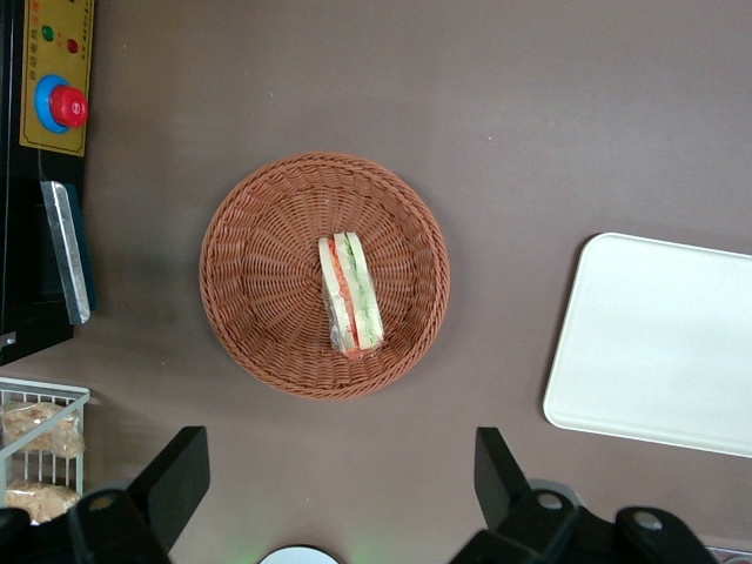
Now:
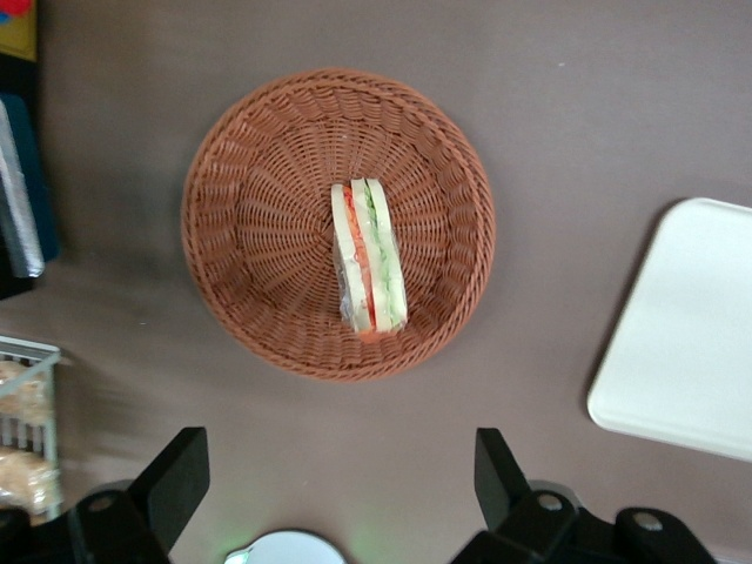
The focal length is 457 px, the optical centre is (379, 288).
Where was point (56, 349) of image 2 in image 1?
[87, 390]
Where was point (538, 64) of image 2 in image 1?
[472, 139]
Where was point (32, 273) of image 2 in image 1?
[82, 320]
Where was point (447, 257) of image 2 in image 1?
[414, 291]
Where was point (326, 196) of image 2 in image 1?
[314, 248]
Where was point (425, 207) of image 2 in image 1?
[394, 252]
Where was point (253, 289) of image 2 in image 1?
[257, 327]
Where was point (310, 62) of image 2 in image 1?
[298, 146]
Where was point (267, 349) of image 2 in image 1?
[271, 375]
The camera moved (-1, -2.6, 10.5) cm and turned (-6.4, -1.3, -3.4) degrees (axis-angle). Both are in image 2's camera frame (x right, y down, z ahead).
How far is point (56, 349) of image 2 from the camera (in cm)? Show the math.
In image 1: (87, 390)
Lens distortion: small
Without the rotation = (87, 390) rotated by (6.4, 1.3, 3.4) degrees = (102, 320)
Disparity in x = 102 - 56 = 46 px
Pixels from centre = 102 - 379 = -277 px
Depth = (focal length * move right - pixels from centre * move ahead) / disparity = (457 * (-1) - (-277) * 10.5) / 46 = (-457 - (-2908.5)) / 46 = 2451.5 / 46 = 53.3 cm
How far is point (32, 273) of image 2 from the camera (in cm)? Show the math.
In image 1: (82, 320)
Lens distortion: small
Without the rotation = (82, 320) rotated by (6.4, 1.3, 3.4) degrees = (97, 252)
Disparity in x = 97 - 32 = 65 px
Pixels from centre = 97 - 379 = -282 px
Depth = (focal length * move right - pixels from centre * move ahead) / disparity = (457 * (-1) - (-282) * 10.5) / 65 = (-457 - (-2961)) / 65 = 2504 / 65 = 38.5 cm
